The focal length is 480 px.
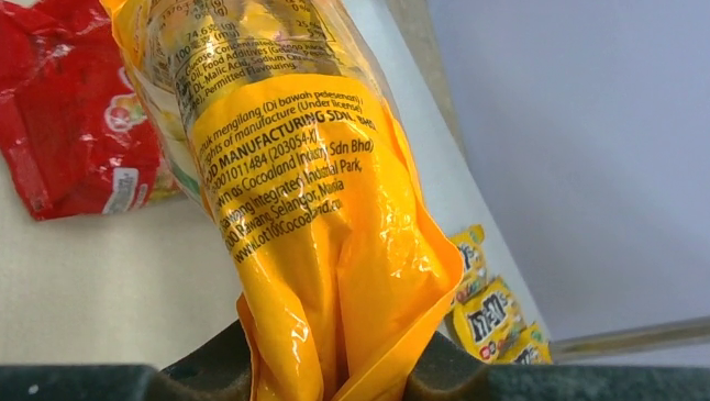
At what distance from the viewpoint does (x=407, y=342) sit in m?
0.08

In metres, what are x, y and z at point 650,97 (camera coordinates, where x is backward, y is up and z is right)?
(-0.585, 0.122, 0.350)

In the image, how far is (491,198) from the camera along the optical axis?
711 millimetres

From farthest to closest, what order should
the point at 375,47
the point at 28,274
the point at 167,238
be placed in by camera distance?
the point at 375,47, the point at 167,238, the point at 28,274

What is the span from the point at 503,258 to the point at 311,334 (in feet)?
1.60

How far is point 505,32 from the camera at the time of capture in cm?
74.2

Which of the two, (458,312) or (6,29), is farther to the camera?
(458,312)

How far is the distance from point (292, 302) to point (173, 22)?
0.07 metres

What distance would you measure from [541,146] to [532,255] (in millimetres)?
151

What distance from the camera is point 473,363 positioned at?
0.259 feet

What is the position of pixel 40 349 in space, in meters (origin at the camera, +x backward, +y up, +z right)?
(-0.252, -0.083, -0.176)

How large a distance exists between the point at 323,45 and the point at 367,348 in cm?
6.1

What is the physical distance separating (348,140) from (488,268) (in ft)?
1.45

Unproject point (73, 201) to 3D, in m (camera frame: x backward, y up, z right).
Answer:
(-0.274, -0.001, -0.166)

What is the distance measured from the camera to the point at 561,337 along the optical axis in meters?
0.61

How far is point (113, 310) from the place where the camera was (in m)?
0.29

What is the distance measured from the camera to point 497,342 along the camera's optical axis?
1.374ft

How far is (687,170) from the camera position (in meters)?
0.55

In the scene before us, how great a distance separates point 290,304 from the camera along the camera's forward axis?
0.08 m

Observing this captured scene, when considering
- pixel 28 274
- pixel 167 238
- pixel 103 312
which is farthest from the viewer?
pixel 167 238

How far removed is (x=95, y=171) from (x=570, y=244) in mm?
563

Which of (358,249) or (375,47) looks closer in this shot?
(358,249)

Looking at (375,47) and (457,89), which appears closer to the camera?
(375,47)
